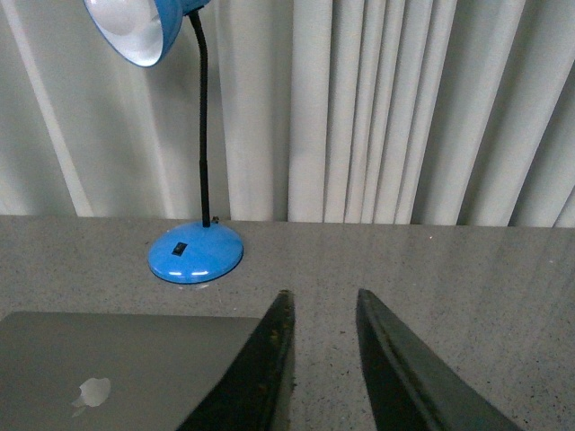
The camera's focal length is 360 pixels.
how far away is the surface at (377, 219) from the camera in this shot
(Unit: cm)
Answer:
Approximately 62.3 cm.
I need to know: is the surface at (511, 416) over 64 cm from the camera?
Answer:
No
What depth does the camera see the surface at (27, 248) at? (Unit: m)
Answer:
Around 0.554 m.
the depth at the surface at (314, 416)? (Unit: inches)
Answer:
Roughly 12.9 in.
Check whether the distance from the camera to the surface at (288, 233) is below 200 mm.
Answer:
No
